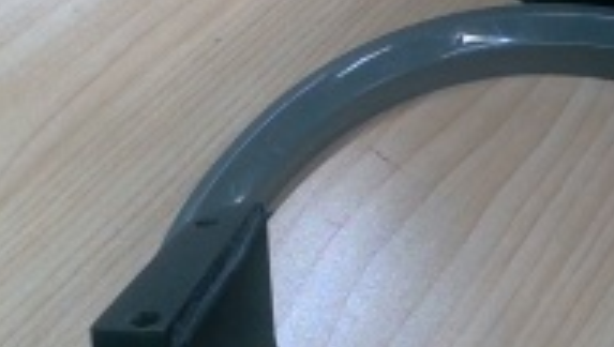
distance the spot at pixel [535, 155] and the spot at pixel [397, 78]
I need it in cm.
Somewhere around 5.1 cm.
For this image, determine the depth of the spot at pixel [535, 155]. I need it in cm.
Estimated at 21.9 cm.
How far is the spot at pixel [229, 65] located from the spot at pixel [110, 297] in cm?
roughly 8.6 cm
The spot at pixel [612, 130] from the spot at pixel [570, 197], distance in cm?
Around 3.0 cm.
